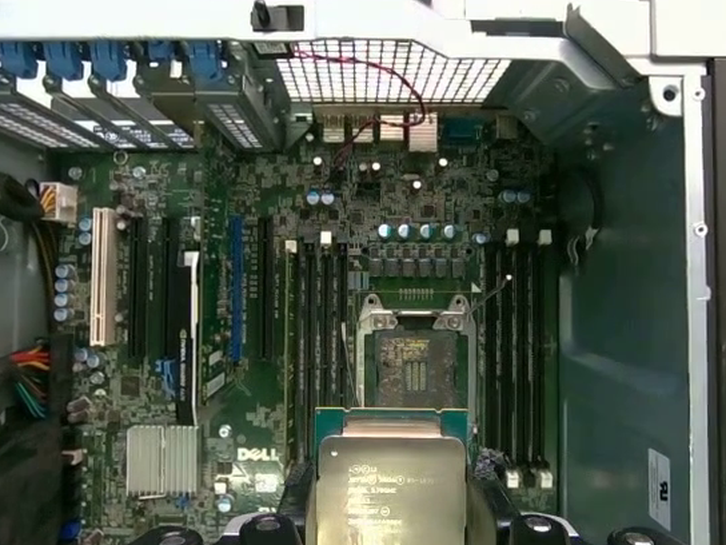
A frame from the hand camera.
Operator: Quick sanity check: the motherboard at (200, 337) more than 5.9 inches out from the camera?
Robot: Yes.
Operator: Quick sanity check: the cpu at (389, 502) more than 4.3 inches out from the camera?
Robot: Yes.
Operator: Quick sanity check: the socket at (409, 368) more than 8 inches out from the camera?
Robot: Yes.
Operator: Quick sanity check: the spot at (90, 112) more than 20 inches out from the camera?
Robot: No.
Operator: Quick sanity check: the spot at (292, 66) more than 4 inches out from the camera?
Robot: Yes.
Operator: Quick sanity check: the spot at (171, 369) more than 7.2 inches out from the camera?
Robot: Yes.
